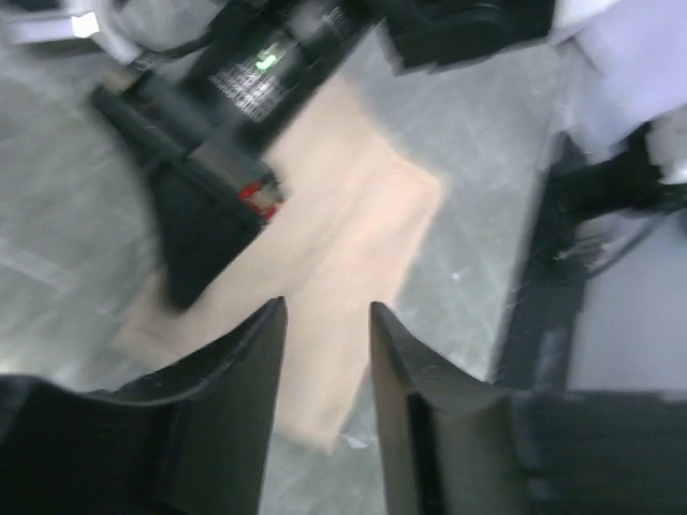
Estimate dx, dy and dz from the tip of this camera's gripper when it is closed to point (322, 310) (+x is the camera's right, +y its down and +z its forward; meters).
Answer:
(-0.009, 0.020, 0.165)

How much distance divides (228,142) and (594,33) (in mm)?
665

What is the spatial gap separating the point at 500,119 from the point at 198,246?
39.5 cm

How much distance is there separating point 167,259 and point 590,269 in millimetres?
500

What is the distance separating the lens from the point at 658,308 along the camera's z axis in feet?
2.00

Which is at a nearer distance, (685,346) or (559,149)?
(559,149)

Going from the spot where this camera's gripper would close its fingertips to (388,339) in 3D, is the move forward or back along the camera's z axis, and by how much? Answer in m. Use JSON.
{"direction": "back", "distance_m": 0.043}

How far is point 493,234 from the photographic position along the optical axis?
43.7 cm

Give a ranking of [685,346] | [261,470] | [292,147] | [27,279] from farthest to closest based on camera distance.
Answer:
1. [685,346]
2. [292,147]
3. [27,279]
4. [261,470]

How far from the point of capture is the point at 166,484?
0.176ft

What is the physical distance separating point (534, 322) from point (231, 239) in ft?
1.15

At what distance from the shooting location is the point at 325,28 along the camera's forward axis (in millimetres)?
199

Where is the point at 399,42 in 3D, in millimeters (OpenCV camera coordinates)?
(26, -97, 186)

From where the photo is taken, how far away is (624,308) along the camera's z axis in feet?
1.81

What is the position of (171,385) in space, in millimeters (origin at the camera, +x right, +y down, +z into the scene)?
(-30, 22, 73)

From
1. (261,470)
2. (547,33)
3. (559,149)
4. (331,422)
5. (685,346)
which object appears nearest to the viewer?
(261,470)

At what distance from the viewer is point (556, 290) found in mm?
474

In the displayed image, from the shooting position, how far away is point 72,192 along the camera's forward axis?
0.788 feet

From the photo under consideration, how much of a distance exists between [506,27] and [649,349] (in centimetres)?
57.8

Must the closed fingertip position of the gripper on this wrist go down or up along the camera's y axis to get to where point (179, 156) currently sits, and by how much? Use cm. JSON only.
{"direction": "up", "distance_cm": 6.6}

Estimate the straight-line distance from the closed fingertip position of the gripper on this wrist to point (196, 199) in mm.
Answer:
106

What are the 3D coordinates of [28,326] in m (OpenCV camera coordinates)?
(-0.165, 0.035, 0.219)

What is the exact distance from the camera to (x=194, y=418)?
0.181 ft

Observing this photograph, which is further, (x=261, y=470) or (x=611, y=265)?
(x=611, y=265)

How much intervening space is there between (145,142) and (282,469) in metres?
0.22

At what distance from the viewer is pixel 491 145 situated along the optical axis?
46.2 cm

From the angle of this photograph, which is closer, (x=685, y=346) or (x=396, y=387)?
(x=396, y=387)
